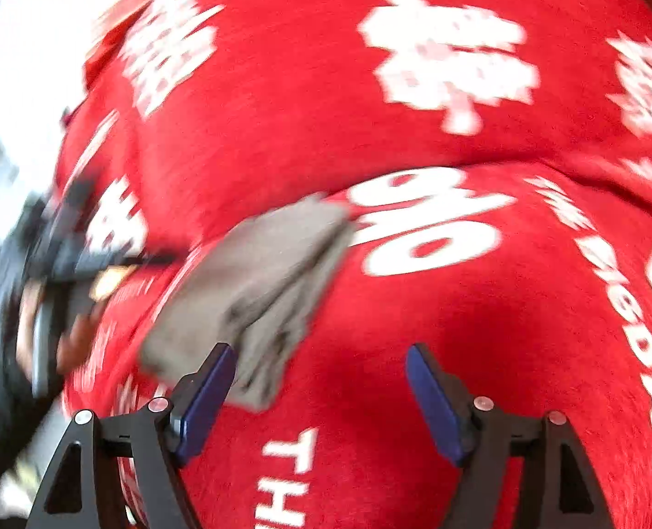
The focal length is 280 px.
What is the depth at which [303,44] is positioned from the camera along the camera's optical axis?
0.273 meters

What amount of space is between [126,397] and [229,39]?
542 millimetres

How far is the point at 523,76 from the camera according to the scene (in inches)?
8.57

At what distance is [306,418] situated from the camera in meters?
0.180

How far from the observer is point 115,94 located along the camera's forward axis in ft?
1.368

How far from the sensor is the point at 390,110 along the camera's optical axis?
0.965 ft

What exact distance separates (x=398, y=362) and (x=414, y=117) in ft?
0.888

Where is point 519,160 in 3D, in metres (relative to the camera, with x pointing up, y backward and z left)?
(0.140, -0.293, -0.257)

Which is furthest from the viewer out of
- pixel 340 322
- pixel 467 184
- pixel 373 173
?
pixel 373 173

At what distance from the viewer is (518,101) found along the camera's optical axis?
0.236 metres

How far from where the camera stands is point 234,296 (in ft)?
0.867

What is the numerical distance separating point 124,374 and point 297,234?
0.366 meters

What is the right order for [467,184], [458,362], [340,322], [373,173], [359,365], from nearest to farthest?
[458,362] → [359,365] → [340,322] → [467,184] → [373,173]

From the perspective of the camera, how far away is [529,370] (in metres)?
0.132

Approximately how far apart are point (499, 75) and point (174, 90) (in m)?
0.477

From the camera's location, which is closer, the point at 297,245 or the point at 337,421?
the point at 337,421

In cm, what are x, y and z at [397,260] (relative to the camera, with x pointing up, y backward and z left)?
(0.4, -25.8, -6.6)

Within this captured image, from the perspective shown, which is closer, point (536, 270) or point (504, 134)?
point (536, 270)

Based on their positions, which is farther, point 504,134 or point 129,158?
point 129,158

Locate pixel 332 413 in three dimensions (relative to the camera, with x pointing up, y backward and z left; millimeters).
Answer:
(-102, -175, -5)

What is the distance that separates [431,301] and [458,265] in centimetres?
4.3

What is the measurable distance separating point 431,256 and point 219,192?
36.0cm

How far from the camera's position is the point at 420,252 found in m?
0.252
